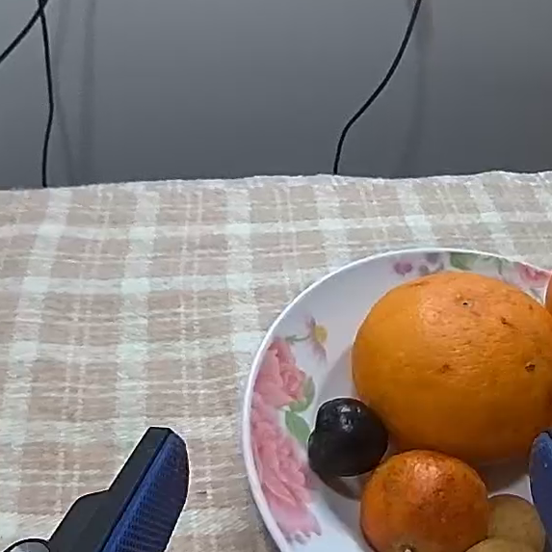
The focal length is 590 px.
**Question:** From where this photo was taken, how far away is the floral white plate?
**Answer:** ~21.6 cm

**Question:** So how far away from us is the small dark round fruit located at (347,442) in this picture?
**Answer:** ~18.1 cm

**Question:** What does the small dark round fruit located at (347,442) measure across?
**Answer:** ~2.5 cm

